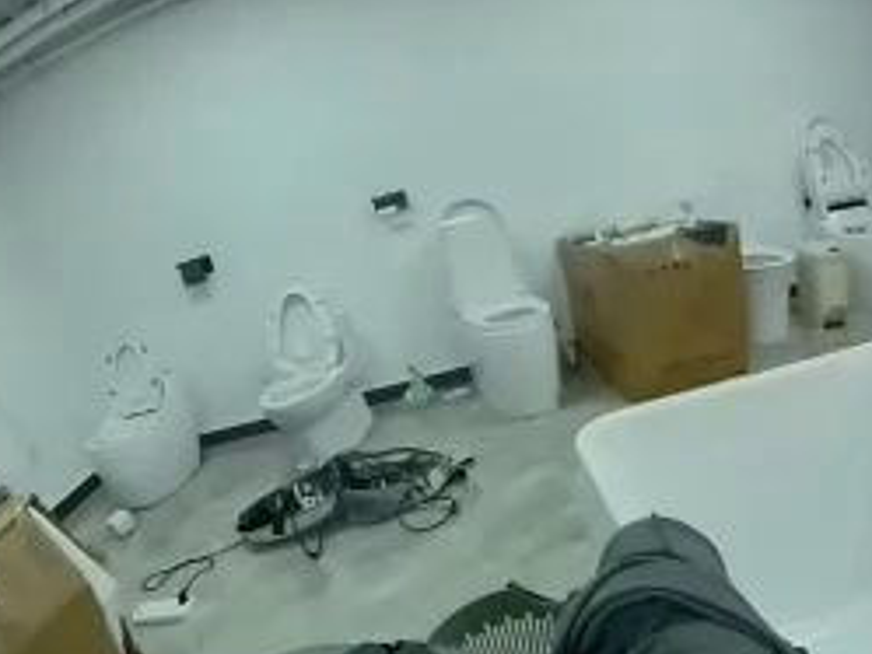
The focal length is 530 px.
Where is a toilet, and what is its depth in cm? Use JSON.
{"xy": [316, 407], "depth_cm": 223.5}
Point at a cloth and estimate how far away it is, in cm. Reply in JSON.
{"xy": [660, 624], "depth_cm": 42.2}
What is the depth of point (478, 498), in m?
1.781
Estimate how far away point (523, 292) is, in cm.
252.5
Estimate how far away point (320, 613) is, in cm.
142.7
